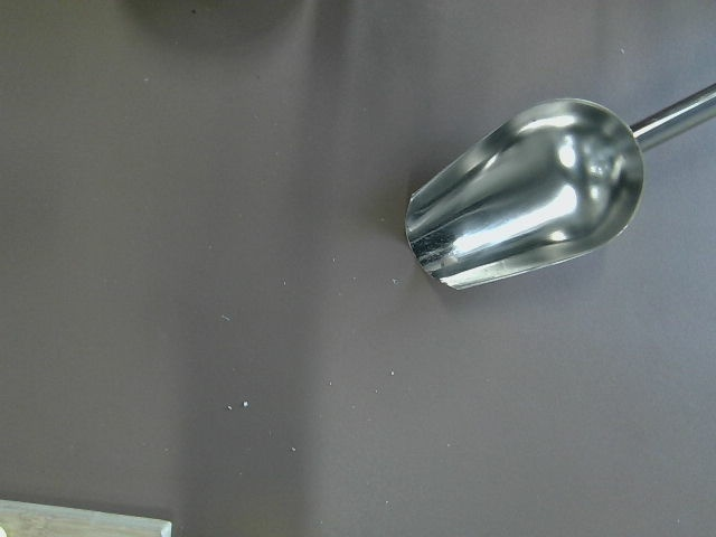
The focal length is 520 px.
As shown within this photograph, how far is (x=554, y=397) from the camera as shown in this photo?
34.9 cm

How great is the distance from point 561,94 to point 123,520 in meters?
0.415

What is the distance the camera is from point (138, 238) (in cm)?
35.5

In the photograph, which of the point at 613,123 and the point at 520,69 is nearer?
the point at 613,123

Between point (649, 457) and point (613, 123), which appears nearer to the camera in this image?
point (613, 123)

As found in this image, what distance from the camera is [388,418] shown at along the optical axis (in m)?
0.350

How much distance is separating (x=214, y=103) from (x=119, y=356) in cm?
18.5

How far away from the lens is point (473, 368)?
350 mm

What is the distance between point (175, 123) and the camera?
1.172ft

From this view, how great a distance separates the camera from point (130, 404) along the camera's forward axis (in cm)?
35.2

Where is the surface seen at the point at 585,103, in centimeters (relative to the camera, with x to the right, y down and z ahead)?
(13.9, -10.0, 31.7)

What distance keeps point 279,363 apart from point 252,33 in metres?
0.229

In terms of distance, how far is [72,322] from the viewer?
0.354 m

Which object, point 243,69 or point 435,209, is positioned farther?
point 243,69

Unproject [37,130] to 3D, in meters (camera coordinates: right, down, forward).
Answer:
(-0.224, -0.095, 0.358)

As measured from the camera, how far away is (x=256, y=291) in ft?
1.158

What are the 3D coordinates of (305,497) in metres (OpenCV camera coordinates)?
(-0.036, 0.156, 0.349)

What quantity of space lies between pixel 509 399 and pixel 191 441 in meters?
0.217

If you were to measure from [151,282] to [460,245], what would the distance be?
0.210m

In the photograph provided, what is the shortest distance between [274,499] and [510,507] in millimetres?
159

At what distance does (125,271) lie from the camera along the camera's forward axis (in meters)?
0.355
